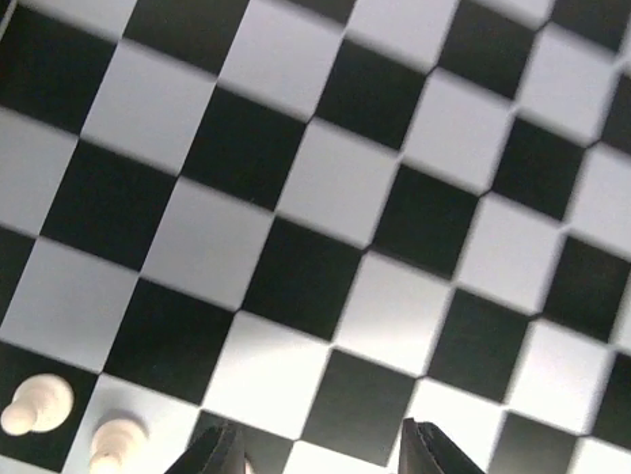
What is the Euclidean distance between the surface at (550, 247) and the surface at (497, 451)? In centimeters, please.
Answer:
7 centimeters.
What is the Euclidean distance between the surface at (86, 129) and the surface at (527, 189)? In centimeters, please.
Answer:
14 centimeters.
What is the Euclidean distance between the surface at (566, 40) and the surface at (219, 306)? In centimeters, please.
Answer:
15 centimeters.
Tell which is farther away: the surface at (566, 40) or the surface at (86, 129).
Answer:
The surface at (566, 40).
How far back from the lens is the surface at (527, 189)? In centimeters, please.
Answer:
18 centimeters.
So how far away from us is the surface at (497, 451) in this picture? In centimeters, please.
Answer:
17 centimeters.
